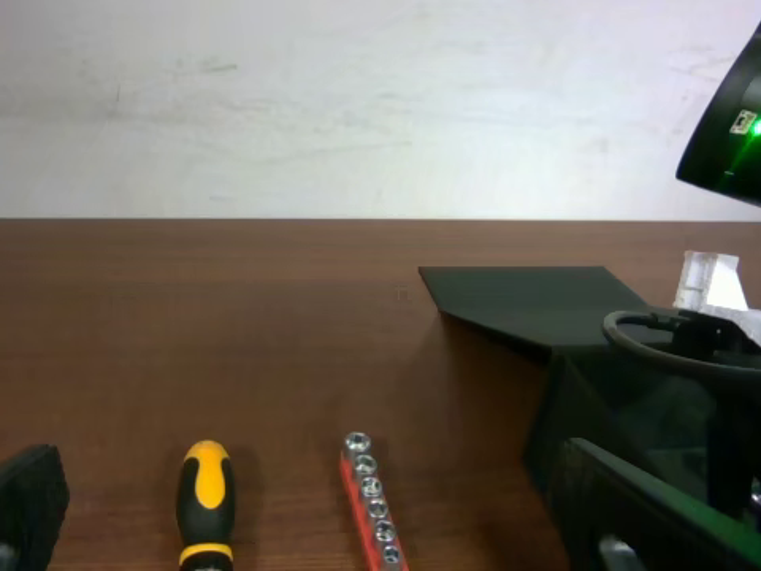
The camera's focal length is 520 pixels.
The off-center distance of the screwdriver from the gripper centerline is 5.1 cm left.
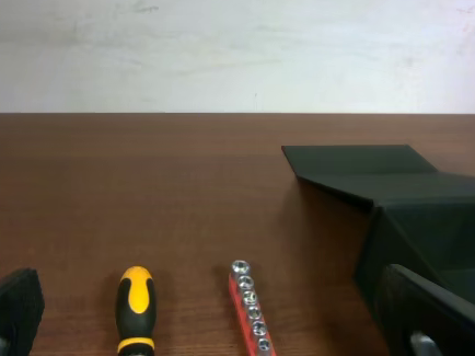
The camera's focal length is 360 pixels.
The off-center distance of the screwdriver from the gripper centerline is 5.4 cm left.
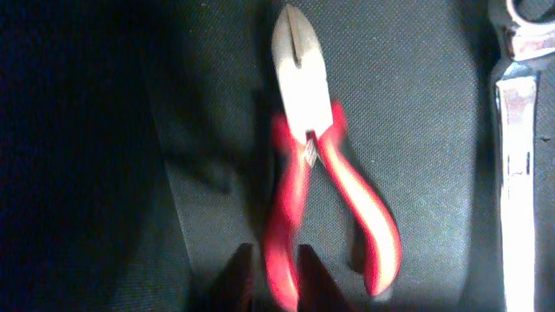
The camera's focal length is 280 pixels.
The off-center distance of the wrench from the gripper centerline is 6.2 cm right.
